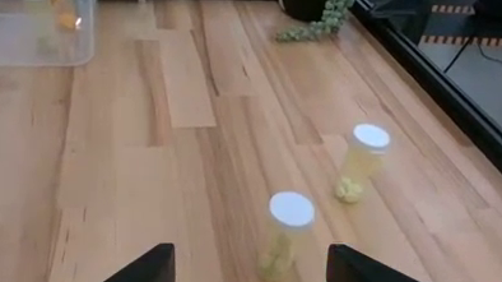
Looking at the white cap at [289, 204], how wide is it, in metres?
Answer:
0.025 m.
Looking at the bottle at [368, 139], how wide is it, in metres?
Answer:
0.024 m.
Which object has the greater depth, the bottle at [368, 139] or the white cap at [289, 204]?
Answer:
The bottle.
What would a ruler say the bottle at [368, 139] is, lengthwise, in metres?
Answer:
0.065 m.
